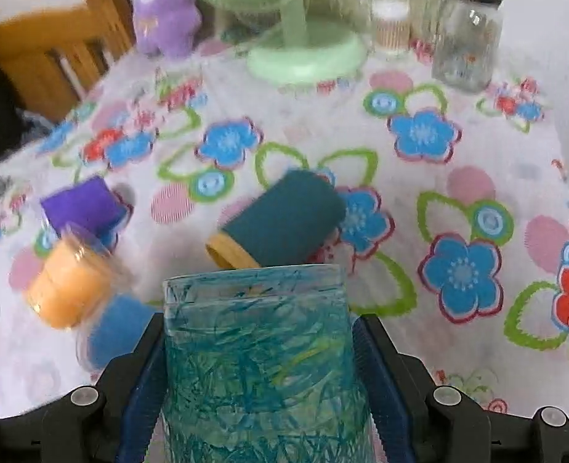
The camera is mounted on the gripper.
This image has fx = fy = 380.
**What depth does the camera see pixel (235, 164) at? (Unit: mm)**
about 408 millimeters

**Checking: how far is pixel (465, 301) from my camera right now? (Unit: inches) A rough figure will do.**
about 11 inches

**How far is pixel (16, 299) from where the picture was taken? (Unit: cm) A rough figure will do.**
about 35 centimeters

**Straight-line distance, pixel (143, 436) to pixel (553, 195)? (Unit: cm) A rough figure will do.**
about 42 centimeters

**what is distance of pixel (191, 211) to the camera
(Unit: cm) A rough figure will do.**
about 38 centimeters

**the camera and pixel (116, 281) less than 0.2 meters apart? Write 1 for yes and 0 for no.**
0

